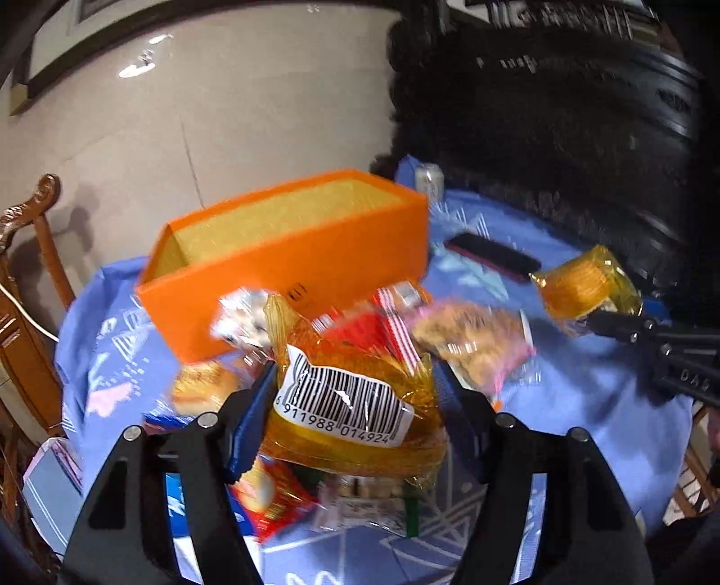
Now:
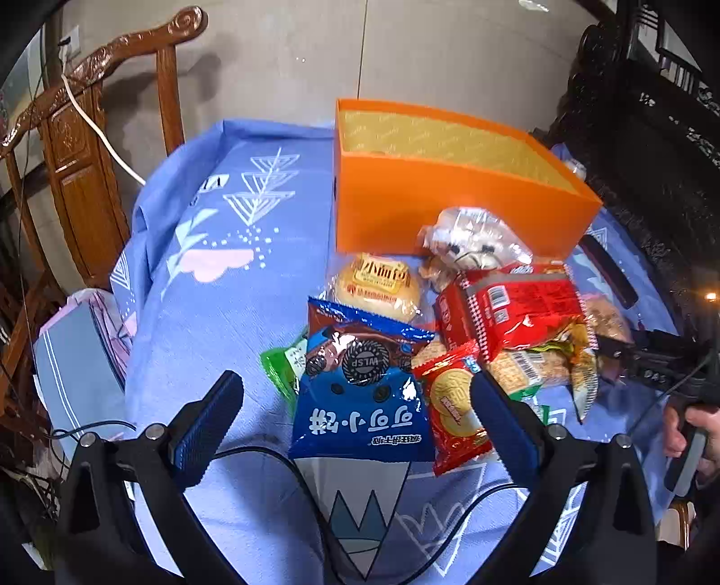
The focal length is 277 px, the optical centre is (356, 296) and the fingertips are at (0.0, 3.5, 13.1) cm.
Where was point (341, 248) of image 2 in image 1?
[184, 362]
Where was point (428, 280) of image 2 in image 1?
[248, 366]
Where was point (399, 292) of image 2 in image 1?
[209, 390]
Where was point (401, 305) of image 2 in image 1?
[212, 400]
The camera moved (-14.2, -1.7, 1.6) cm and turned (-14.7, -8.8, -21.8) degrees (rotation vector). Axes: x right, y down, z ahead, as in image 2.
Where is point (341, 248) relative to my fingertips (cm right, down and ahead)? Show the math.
In image 1: (184, 362)
Lens distortion: too large to triangulate
Depth ≈ 28.7 cm
Right of the camera = (x - centre x) * depth / focal length = (341 - 356) * 28.7 / 277 = -1.6 cm
Down from the camera = (y - centre y) * depth / focal length = (248 - 296) * 28.7 / 277 = -5.0 cm
From the fingertips = (right, down, depth) - fingertips = (-1.6, -5.0, 28.7) - (0.0, 3.5, 13.1) = (-1.6, -8.5, 15.6) cm
Between the fingers? no
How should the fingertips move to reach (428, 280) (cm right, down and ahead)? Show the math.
In image 1: (248, 366)
Lens distortion: too large to triangulate
Depth ≈ 26.0 cm
Right of the camera ≈ 7.0 cm
Down from the camera ≈ -1.5 cm
From the fingertips = (right, down, depth) - fingertips = (7.0, -1.5, 26.0) - (0.0, 3.5, 13.1) = (7.0, -5.0, 12.9) cm
Between the fingers? no
